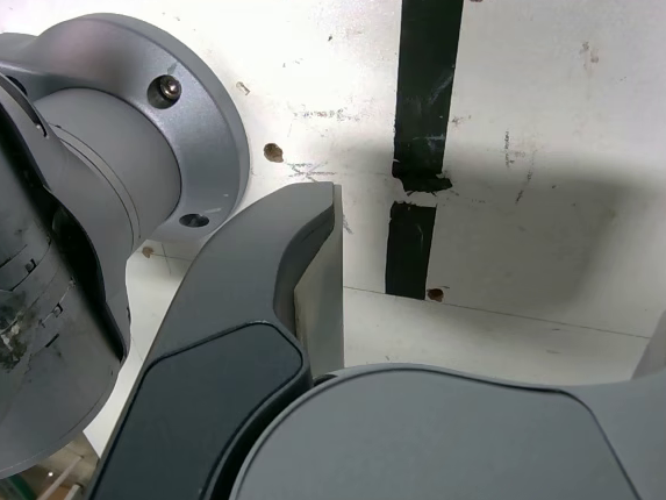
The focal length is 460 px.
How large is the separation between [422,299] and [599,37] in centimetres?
12.8

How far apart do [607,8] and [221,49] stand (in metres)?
0.13

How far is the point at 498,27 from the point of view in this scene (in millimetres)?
143

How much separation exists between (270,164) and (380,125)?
0.05 m

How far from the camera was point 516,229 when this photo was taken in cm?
18.6

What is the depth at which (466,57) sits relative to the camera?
0.493 feet

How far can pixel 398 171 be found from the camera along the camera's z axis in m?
0.18

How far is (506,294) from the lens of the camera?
20.8 cm

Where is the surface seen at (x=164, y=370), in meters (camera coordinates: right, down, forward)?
(-0.026, 0.019, 0.070)

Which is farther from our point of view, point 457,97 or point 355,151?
point 355,151

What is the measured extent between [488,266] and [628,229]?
0.05m

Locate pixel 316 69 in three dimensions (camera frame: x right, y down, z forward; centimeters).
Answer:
(-0.6, -6.6, 16.4)

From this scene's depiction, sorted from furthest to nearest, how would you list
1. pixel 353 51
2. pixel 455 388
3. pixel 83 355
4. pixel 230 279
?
1. pixel 353 51
2. pixel 83 355
3. pixel 230 279
4. pixel 455 388

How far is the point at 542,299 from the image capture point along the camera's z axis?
20.5cm

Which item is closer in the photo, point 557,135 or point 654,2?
point 654,2

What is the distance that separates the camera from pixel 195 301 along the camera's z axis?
80mm

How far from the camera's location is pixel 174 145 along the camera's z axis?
0.576 ft

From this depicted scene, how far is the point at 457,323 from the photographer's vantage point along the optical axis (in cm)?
22.7

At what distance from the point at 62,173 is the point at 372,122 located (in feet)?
0.35

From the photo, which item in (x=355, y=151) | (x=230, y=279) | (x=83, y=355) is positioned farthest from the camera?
(x=355, y=151)

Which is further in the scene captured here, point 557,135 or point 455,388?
point 557,135

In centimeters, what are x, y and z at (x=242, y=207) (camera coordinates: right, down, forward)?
(-4.2, -2.0, 20.9)

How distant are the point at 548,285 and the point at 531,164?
0.06 metres
